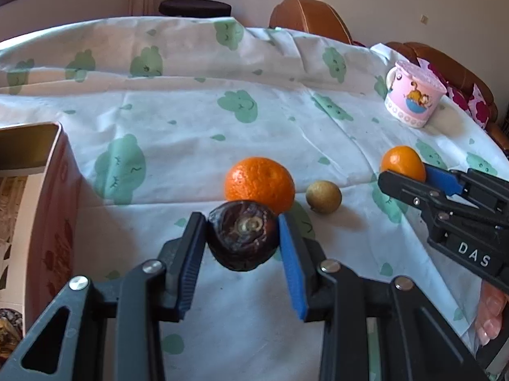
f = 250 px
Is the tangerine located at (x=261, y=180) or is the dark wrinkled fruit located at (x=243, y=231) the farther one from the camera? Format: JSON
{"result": "tangerine"}
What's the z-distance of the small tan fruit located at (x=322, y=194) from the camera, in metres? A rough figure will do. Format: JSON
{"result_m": 0.17}
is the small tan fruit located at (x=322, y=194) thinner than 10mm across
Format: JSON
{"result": false}
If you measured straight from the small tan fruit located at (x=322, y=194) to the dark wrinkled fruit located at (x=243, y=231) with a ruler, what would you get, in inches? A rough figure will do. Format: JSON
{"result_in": 3}
